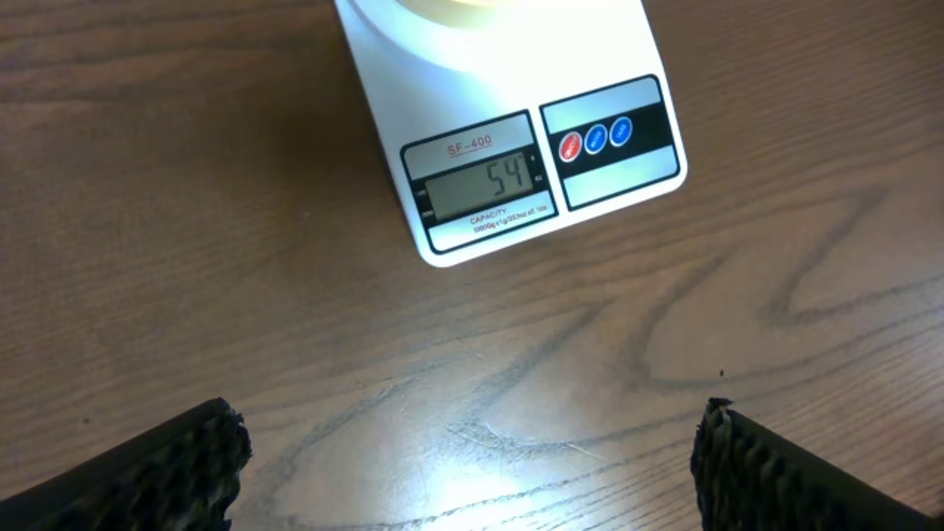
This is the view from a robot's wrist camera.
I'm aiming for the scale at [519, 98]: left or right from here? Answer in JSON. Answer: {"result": "right"}
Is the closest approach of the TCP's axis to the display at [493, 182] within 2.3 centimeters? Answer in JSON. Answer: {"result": true}
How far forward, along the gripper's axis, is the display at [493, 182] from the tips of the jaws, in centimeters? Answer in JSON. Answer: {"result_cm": 16.2}
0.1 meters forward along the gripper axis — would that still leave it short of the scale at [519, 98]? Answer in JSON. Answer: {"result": true}
